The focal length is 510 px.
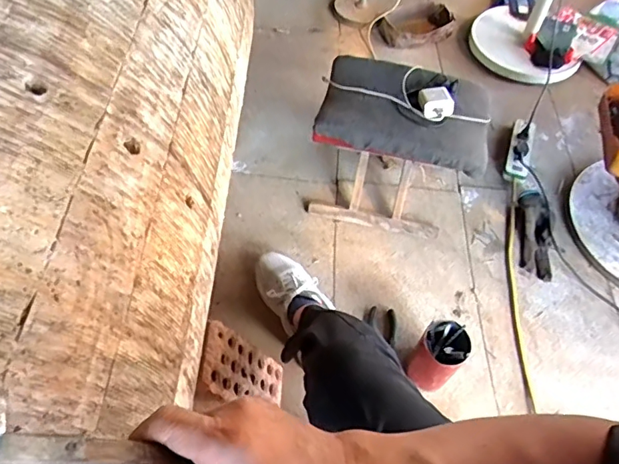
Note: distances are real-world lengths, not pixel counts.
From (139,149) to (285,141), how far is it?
2.735ft

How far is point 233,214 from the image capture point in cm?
115.5

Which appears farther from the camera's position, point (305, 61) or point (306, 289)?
point (305, 61)

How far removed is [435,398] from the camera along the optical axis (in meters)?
0.936

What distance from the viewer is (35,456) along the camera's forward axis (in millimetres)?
238

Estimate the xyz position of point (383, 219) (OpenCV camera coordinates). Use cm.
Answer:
(16.6, -2.9, 113.7)

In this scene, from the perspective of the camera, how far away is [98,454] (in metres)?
0.260

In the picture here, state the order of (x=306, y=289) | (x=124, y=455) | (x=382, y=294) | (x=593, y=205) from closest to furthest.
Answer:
1. (x=124, y=455)
2. (x=306, y=289)
3. (x=382, y=294)
4. (x=593, y=205)

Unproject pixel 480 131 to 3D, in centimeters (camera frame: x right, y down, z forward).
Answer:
(32.5, -19.2, 96.9)

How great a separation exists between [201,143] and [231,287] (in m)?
0.524

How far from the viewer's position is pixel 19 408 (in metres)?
0.326

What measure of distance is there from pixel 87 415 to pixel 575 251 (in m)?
1.049

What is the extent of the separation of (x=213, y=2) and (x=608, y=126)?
0.728 meters

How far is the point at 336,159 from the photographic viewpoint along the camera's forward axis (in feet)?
4.189

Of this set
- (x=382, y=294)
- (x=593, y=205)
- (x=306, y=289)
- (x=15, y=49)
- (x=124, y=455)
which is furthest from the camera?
(x=593, y=205)

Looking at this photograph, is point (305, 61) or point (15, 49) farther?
point (305, 61)

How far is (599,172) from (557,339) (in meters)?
0.421

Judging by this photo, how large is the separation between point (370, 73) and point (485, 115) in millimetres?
240

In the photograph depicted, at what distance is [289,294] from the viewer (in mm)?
947

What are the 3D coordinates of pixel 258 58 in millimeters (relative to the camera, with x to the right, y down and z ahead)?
(-147, -501, 1471)

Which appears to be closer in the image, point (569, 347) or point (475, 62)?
point (569, 347)

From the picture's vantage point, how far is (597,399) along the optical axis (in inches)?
37.84

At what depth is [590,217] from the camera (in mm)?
1145
